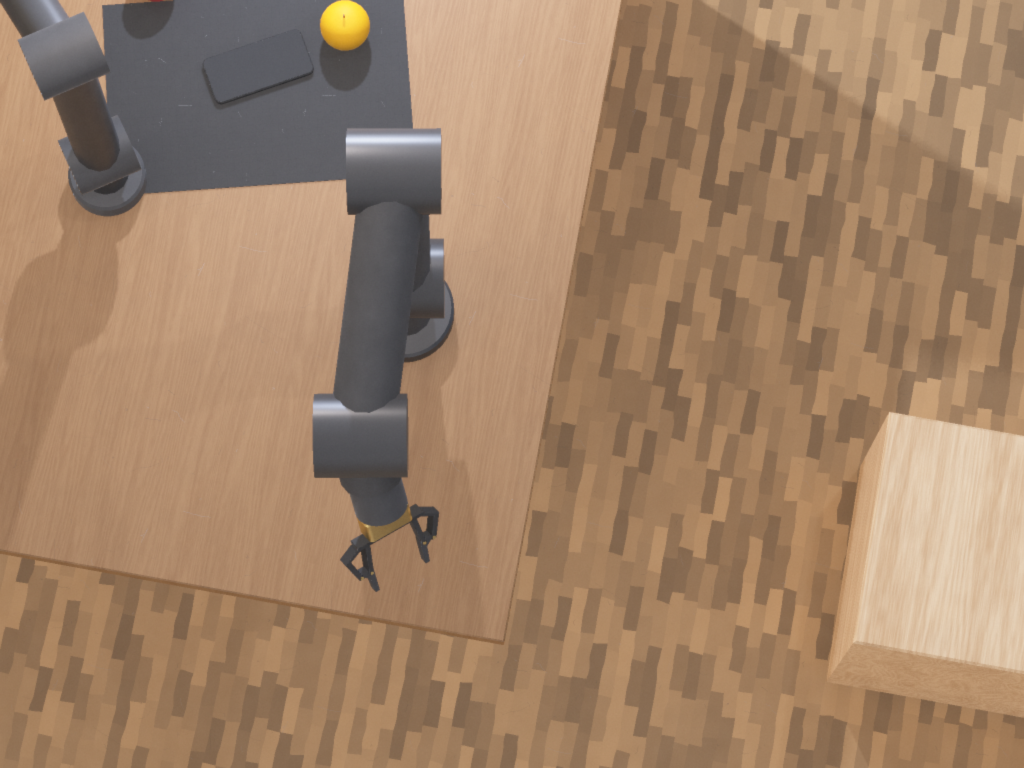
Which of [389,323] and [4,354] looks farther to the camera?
[4,354]

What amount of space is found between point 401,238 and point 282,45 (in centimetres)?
69.0

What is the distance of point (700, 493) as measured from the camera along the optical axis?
5289 millimetres

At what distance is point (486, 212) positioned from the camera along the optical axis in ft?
14.75

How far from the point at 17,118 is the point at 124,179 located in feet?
0.65

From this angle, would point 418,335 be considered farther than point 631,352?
No

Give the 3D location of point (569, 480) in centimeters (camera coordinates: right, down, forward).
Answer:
(9.6, 16.0, 529.2)

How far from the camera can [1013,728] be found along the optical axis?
5199 millimetres

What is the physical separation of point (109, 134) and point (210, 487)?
1.681 ft

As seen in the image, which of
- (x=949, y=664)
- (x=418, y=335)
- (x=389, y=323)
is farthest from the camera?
(x=949, y=664)

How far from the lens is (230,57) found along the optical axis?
453.8 centimetres

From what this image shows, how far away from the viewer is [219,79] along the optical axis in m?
4.53

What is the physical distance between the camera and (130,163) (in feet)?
14.32

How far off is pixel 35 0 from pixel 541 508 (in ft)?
5.24

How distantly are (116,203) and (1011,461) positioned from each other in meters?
1.45

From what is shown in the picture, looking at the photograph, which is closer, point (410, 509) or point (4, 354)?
point (410, 509)

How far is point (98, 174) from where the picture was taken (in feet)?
14.30

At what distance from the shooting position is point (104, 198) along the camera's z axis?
4457 mm

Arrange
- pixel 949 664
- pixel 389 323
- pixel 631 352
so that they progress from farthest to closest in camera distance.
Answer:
1. pixel 631 352
2. pixel 949 664
3. pixel 389 323

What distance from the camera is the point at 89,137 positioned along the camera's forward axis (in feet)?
13.79

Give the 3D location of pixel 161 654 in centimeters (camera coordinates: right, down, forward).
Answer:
(-57.4, 44.3, 521.4)

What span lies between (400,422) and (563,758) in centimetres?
135.4

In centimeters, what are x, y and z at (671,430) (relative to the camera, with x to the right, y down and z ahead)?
(26.6, 7.8, 531.5)
